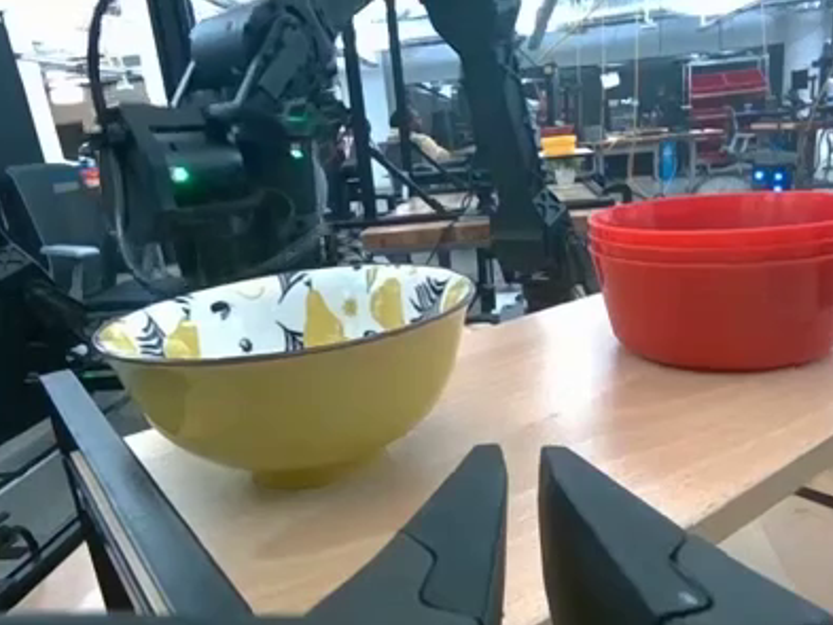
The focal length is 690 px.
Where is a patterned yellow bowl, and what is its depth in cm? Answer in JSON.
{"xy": [282, 369], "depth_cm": 17.2}
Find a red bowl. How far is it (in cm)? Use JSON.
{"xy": [717, 316], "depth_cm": 26.7}
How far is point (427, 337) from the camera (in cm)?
18.8
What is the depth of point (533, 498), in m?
0.201
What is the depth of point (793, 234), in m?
0.248
